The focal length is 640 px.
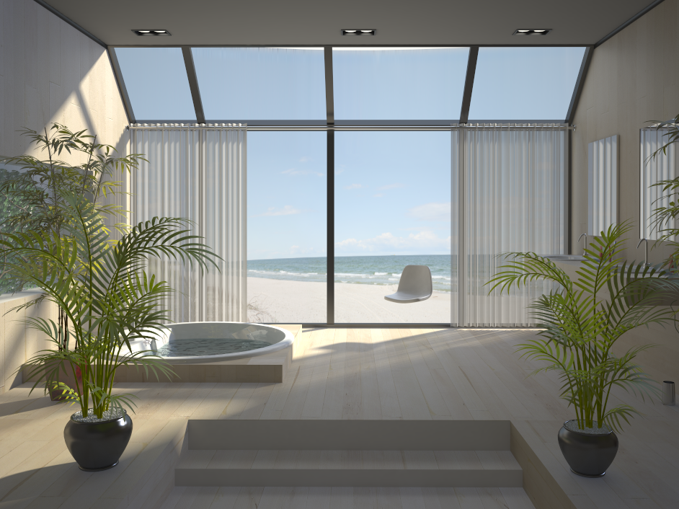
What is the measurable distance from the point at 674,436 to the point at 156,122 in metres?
5.41

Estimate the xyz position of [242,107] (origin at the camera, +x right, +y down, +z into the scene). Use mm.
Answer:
(-2500, -3784, 16320)

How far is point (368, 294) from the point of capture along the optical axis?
55.7ft

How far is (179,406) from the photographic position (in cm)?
395

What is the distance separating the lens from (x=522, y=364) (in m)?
5.03

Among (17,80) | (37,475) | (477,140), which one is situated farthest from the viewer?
(477,140)

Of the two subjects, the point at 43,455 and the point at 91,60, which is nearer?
the point at 43,455

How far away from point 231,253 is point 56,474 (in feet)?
12.4

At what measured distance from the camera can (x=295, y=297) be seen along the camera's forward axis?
16.9 m

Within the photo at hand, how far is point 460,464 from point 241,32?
3941 millimetres

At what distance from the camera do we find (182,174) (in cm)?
652

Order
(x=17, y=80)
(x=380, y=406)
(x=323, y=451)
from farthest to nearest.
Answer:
(x=17, y=80)
(x=380, y=406)
(x=323, y=451)

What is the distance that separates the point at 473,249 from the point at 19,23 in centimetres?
446

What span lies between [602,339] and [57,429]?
13.8ft

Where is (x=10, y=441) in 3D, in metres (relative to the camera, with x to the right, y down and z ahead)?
(-1.69, 0.96, 3.37)

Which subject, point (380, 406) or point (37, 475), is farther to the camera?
point (380, 406)

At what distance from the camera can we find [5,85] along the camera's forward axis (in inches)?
166

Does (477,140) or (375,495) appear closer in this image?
(375,495)

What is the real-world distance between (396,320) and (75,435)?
47.1 ft

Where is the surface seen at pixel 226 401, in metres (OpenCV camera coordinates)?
(-0.71, 0.92, 4.07)

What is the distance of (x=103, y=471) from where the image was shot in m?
2.98

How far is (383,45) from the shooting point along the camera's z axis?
5.84 meters

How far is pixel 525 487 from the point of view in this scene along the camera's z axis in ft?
11.0
